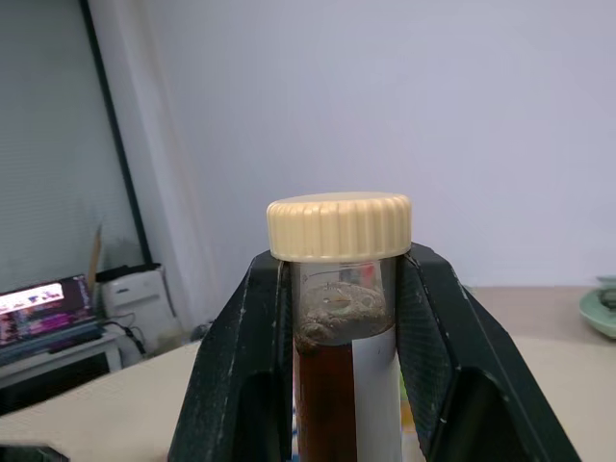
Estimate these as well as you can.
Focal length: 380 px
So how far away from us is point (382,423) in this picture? 3.5 inches.
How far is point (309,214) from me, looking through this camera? 3.0 inches.
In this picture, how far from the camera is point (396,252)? 3.1 inches.
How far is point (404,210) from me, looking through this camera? 3.2 inches.
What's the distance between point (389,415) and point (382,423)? 0.1 inches.
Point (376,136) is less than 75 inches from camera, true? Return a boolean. True
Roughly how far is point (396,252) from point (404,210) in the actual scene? 0.4 inches.
